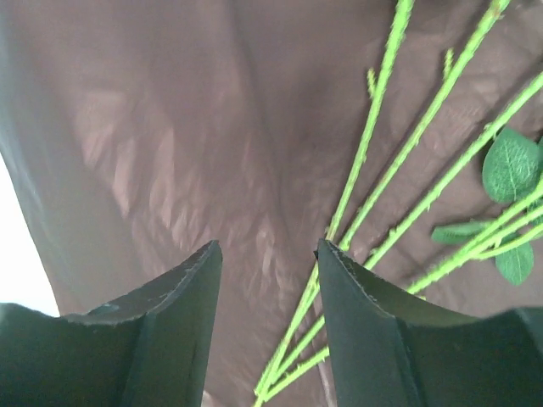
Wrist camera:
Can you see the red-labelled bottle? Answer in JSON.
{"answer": false}
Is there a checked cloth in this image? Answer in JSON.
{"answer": false}
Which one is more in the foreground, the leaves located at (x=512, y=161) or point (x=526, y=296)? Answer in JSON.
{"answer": "leaves located at (x=512, y=161)"}
